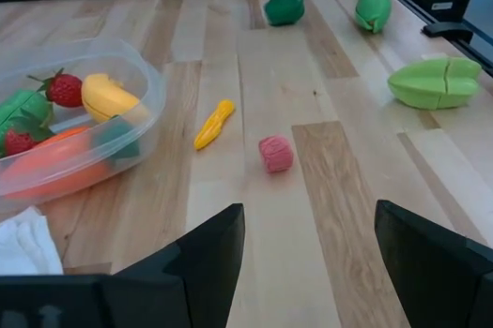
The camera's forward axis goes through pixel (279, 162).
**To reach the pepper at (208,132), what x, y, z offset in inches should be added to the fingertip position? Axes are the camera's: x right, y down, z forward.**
(-2.9, -1.8, 6.3)

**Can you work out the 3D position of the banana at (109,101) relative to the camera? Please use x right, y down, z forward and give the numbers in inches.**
(-5.7, -2.1, 10.1)

